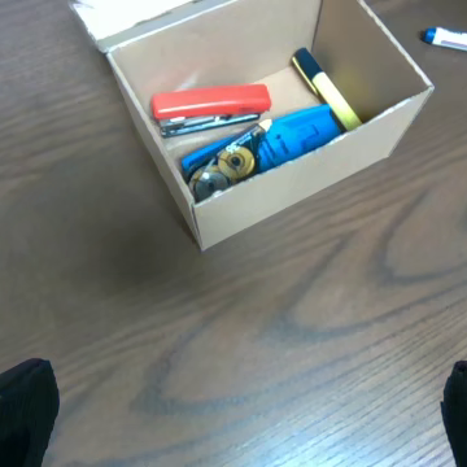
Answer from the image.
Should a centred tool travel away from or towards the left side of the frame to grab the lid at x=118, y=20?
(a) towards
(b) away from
a
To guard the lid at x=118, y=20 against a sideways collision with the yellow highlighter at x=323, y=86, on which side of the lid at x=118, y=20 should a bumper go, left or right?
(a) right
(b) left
a
